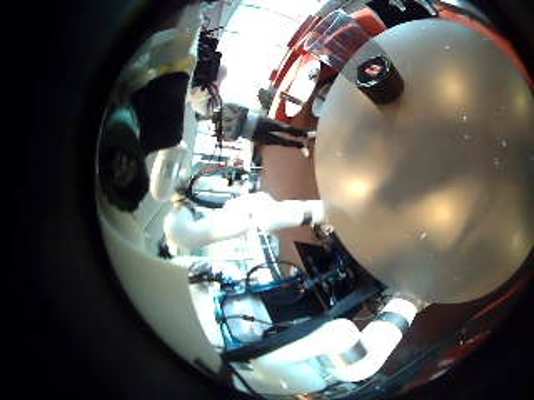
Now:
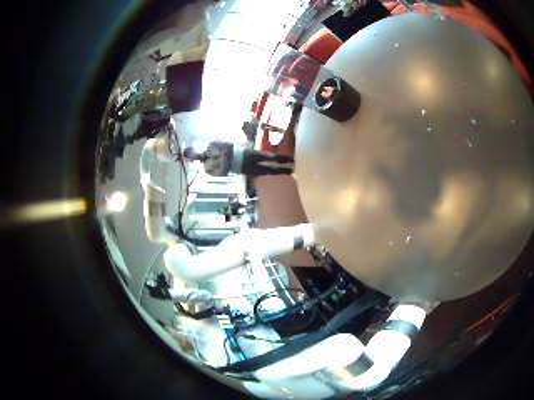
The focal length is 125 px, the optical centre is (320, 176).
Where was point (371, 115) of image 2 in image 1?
[410, 106]
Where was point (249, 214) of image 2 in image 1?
[252, 181]
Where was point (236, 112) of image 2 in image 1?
[254, 78]
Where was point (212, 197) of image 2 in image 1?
[216, 160]
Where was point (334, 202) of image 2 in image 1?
[352, 184]
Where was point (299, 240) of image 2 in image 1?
[308, 217]
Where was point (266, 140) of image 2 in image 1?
[281, 111]
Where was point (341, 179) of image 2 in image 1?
[365, 162]
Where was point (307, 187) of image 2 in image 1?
[326, 163]
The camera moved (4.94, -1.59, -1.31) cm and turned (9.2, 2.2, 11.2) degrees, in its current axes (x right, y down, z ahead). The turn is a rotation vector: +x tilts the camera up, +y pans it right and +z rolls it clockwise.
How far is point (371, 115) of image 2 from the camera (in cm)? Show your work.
Match in image 1: (410, 106)
Lens distortion: too large to triangulate
Depth by eye ≈ 29.6 cm
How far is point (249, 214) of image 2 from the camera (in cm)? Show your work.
Match in image 1: (252, 181)
Lens distortion: too large to triangulate
Depth by eye ≈ 461.2 cm
